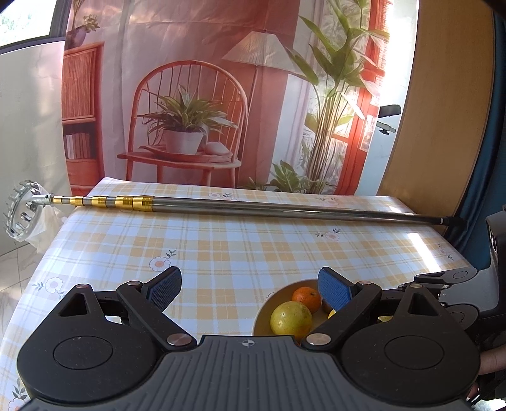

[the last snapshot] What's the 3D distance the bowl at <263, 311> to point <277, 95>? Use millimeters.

Approximately 697 millimetres.

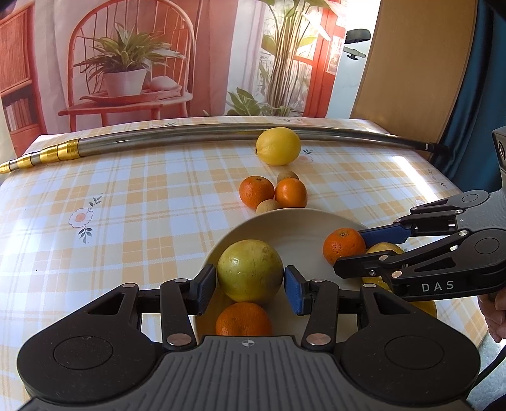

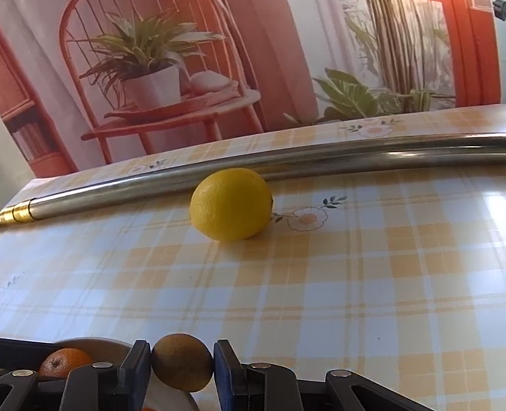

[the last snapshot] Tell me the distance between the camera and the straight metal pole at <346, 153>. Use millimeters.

I'd say 304 millimetres.

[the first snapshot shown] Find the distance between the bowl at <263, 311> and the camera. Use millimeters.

About 245 millimetres from the camera.

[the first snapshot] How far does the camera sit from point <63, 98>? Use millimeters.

That's 605 millimetres.

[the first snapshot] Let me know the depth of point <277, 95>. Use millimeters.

That's 720 millimetres.

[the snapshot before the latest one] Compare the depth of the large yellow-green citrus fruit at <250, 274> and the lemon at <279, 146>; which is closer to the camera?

Should be the large yellow-green citrus fruit.

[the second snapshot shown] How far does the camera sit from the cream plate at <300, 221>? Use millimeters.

About 222 millimetres.

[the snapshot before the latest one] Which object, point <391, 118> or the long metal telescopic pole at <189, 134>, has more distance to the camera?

My answer is point <391, 118>.

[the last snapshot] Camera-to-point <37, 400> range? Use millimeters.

Close to 67 millimetres.

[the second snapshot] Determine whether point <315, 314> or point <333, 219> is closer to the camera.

That would be point <315, 314>.

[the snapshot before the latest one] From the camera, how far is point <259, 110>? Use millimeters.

It's 757 millimetres away.

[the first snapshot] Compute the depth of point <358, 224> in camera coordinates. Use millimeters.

About 499 millimetres from the camera.

